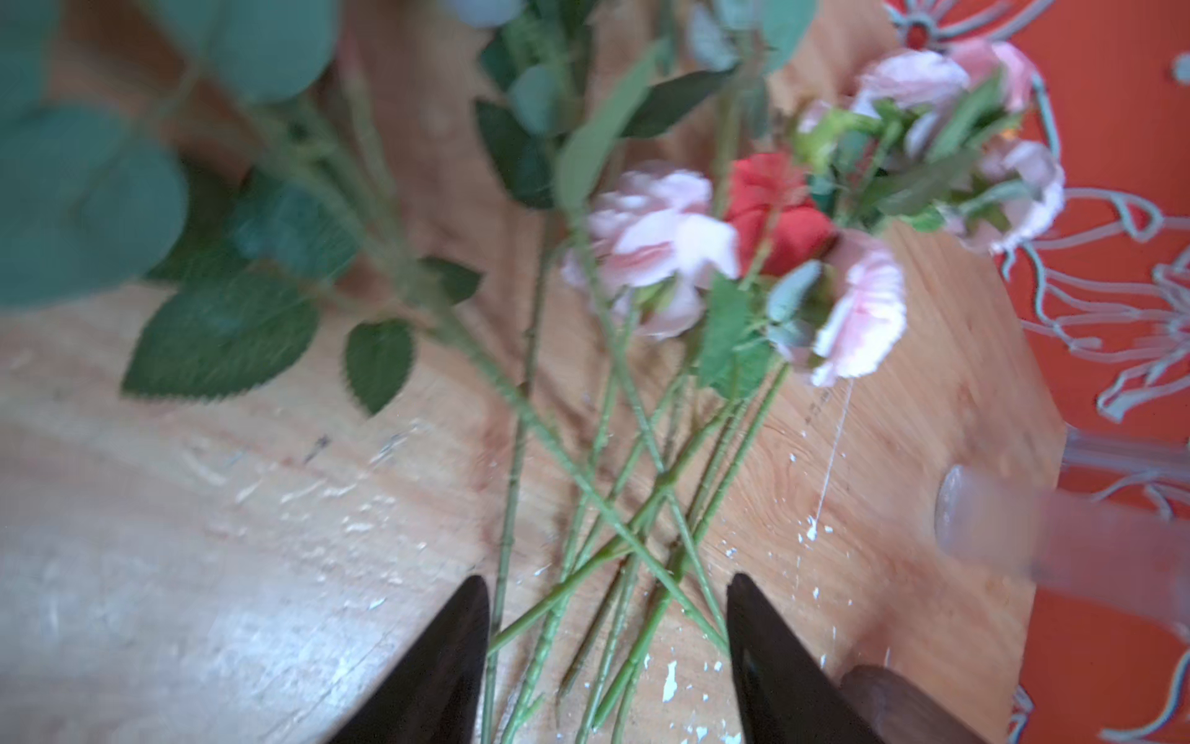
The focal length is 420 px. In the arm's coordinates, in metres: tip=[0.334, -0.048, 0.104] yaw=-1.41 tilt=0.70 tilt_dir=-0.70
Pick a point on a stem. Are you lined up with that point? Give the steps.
Stem: at (547, 228)
Spot straight below the gripper: (478, 483)
Gap right in the image ~ 0.031 m
Gap up in the image ~ 0.102 m
Image right, in the arm's axes = (cos(yaw), sin(yaw)) = (cos(-1.41), sin(-1.41)) = (0.160, -0.987)
Image up, in the arm's axes = (-sin(yaw), cos(yaw)) = (0.987, 0.160)
Move = gap right * image right + gap up * image up = 0.031 * (0.160, -0.987) + 0.102 * (0.987, 0.160) = (0.106, -0.014) m
New position = tip + move = (0.334, -0.048) + (0.106, -0.014) = (0.440, -0.062) m
Distance to move = sqrt(0.106**2 + (-0.014)**2) = 0.107 m
Lined up (within 0.02 m)? 0.107 >= 0.02, so no
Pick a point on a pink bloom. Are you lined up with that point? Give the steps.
Pink bloom: at (654, 234)
Spot straight below the gripper: (478, 483)
Gap right in the image ~ 0.054 m
Gap up in the image ~ 0.094 m
Image right, in the arm's axes = (cos(yaw), sin(yaw)) = (cos(-1.41), sin(-1.41)) = (0.160, -0.987)
Image up, in the arm's axes = (-sin(yaw), cos(yaw)) = (0.987, 0.160)
Move = gap right * image right + gap up * image up = 0.054 * (0.160, -0.987) + 0.094 * (0.987, 0.160) = (0.101, -0.038) m
New position = tip + move = (0.334, -0.048) + (0.101, -0.038) = (0.435, -0.086) m
Distance to move = sqrt(0.101**2 + (-0.038)**2) = 0.108 m
Lined up (within 0.02 m)? 0.108 >= 0.02, so no
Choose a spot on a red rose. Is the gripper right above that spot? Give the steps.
Red rose: at (766, 179)
Spot straight below the gripper: (478, 483)
Gap right in the image ~ 0.122 m
Gap up in the image ~ 0.126 m
Image right, in the arm's axes = (cos(yaw), sin(yaw)) = (cos(-1.41), sin(-1.41)) = (0.160, -0.987)
Image up, in the arm's axes = (-sin(yaw), cos(yaw)) = (0.987, 0.160)
Move = gap right * image right + gap up * image up = 0.122 * (0.160, -0.987) + 0.126 * (0.987, 0.160) = (0.144, -0.100) m
New position = tip + move = (0.334, -0.048) + (0.144, -0.100) = (0.478, -0.148) m
Distance to move = sqrt(0.144**2 + (-0.100)**2) = 0.175 m
Lined up (within 0.02 m)? 0.175 >= 0.02, so no
